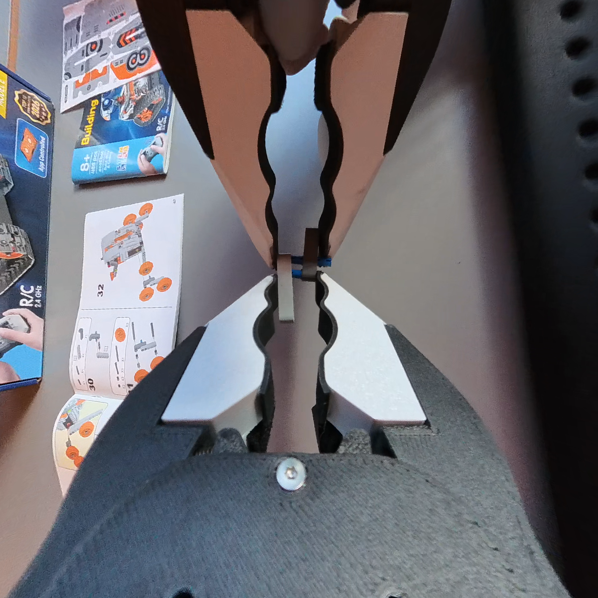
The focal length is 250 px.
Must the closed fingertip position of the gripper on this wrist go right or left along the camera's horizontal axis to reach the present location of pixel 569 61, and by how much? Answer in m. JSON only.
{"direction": "right", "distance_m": 0.136}

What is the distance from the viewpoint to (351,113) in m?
0.095

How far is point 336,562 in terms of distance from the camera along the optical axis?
0.040 meters

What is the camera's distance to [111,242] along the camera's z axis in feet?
0.811

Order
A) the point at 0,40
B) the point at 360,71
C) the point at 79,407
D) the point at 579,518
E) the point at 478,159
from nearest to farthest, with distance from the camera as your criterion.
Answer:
the point at 360,71 → the point at 579,518 → the point at 478,159 → the point at 79,407 → the point at 0,40

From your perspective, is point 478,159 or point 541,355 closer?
point 541,355

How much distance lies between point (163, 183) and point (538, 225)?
27.8 cm

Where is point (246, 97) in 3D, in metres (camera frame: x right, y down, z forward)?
(-0.019, -0.072, 0.089)

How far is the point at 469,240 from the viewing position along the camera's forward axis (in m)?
0.153

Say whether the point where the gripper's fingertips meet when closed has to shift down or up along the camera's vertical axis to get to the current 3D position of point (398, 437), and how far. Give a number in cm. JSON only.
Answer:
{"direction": "down", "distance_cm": 4.7}

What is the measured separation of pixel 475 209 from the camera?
153 mm

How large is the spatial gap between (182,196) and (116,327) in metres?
0.134

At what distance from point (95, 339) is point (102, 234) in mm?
104

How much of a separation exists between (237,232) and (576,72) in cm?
21.2

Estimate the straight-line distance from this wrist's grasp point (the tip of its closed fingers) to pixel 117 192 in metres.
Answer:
0.225

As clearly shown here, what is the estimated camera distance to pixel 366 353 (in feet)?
0.270

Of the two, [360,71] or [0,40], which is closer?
[360,71]

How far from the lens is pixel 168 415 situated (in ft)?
0.213

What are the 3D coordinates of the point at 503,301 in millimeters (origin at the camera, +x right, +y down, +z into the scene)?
(118, 2, 145)

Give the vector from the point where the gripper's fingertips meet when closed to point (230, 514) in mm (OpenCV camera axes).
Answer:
(-12, 53, -108)

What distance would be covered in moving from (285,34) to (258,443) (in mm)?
224

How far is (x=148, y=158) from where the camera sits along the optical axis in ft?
0.767

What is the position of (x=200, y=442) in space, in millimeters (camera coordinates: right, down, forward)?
(-24, 35, 60)

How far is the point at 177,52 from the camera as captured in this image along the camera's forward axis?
0.081 metres

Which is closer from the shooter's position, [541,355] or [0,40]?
[541,355]

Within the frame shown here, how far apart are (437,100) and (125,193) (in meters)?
0.276

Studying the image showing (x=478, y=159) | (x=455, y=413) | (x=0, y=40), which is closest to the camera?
(x=455, y=413)
